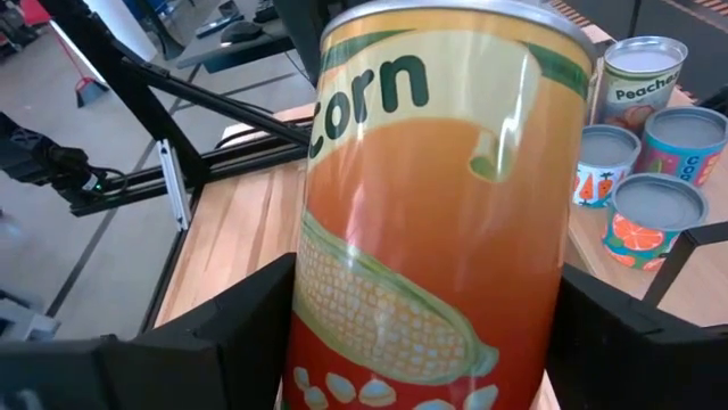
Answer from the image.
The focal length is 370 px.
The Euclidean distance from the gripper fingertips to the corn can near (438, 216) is 1.7 in.
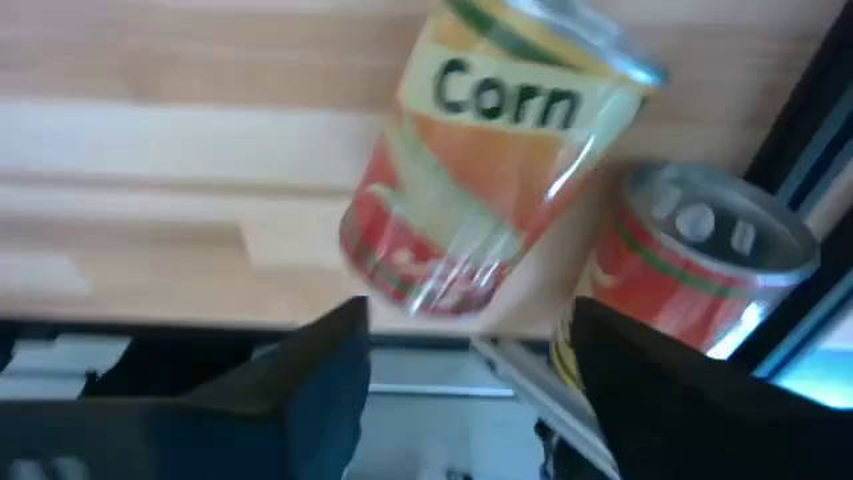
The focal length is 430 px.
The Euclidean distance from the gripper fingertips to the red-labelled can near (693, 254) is 3.6 in.
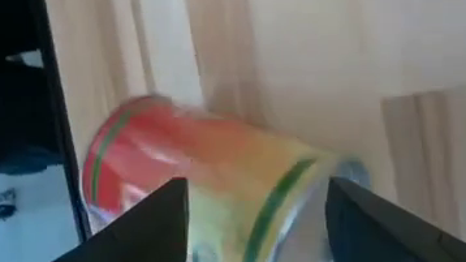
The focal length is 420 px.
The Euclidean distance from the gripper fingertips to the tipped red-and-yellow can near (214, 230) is 1.3 in.
